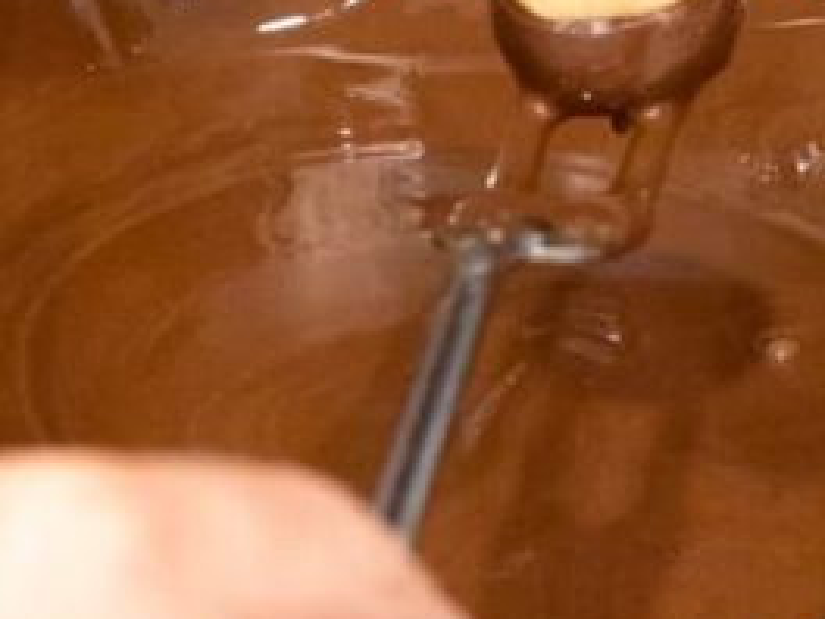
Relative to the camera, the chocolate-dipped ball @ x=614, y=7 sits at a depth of 65.5 cm.
